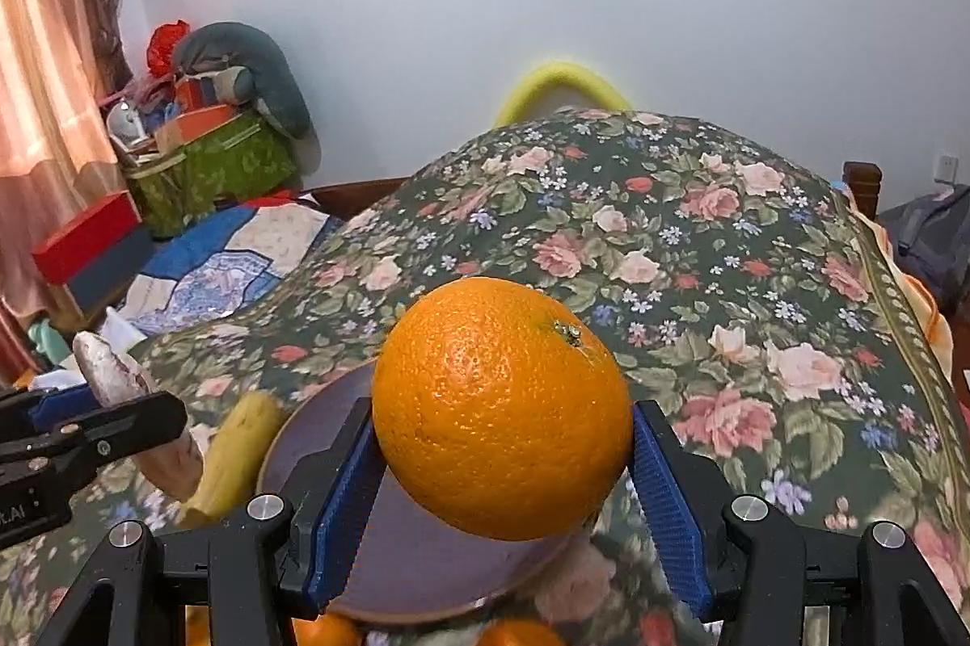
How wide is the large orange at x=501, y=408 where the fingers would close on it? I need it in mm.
about 58 millimetres

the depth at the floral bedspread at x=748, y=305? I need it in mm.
about 341 millimetres

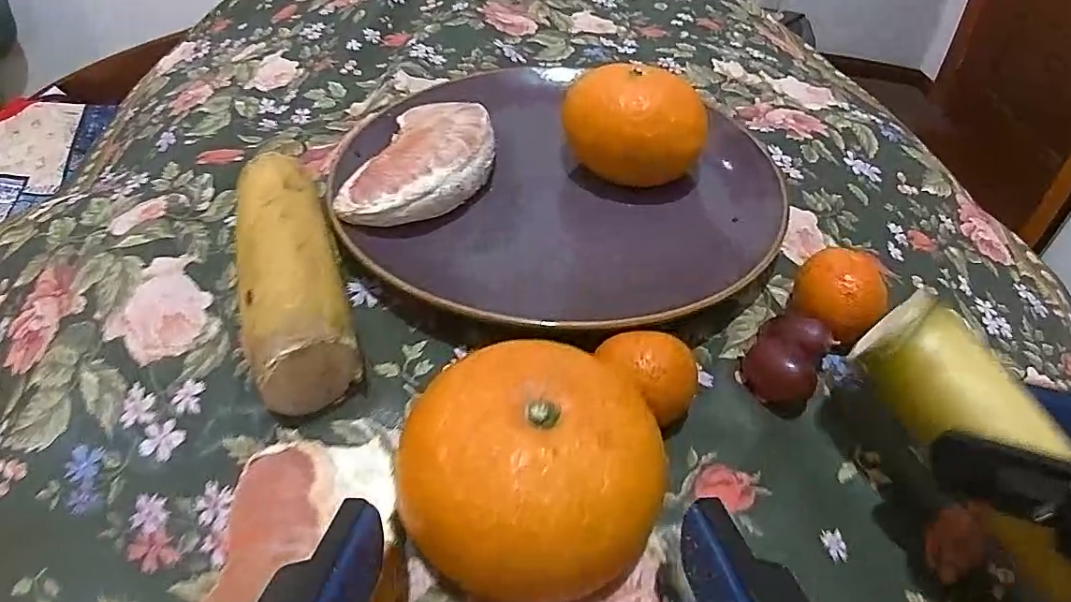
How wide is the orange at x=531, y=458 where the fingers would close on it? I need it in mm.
about 63 millimetres

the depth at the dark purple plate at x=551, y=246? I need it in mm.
about 222 millimetres

